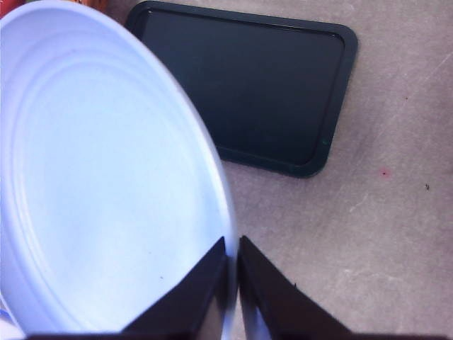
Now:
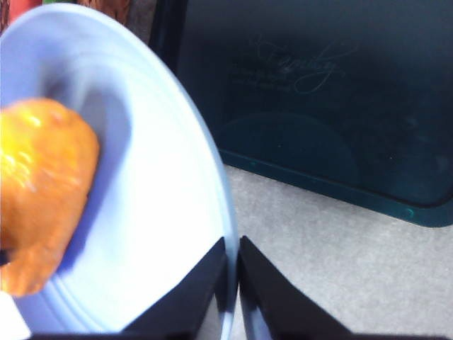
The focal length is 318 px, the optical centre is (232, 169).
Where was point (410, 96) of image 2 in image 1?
[290, 103]
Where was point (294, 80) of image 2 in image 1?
[222, 90]
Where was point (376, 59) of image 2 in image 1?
[272, 81]
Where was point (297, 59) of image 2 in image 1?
[225, 77]
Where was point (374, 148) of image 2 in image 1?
[270, 133]
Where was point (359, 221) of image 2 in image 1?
[261, 180]
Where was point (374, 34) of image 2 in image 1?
[271, 67]
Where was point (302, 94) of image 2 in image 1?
[227, 99]
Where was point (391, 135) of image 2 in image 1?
[280, 125]
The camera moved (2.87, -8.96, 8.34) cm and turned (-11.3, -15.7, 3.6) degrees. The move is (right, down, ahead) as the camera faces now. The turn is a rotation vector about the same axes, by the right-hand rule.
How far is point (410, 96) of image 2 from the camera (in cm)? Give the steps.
Same point in image 1: (290, 103)
Lens distortion: small
Without the rotation = (290, 103) rotated by (11.3, 15.7, -3.6) degrees = (388, 16)
Parallax in y = 16 - 96 = -80 px
Pixels from centre = 16 - 169 = -153 px
Depth = (focal length × move down - pixels from centre × move ahead) / parallax = (318 × (-8.96) - (-153) × 8.34) / (-80) = (-2849.28 - (-1276.02)) / (-80) = -1573.26 / (-80) = 19.7 cm
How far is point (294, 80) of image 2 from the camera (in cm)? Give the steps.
Same point in image 1: (222, 90)
Lens distortion: small
Without the rotation = (222, 90) rotated by (11.3, 15.7, -3.6) degrees = (306, 13)
Parallax in y = 13 - 80 = -67 px
Pixels from centre = 13 - 169 = -156 px
Depth = (focal length × move down - pixels from centre × move ahead) / parallax = (318 × (-8.96) - (-156) × 8.34) / (-67) = (-2849.28 - (-1301.04)) / (-67) = -1548.24 / (-67) = 23.1 cm
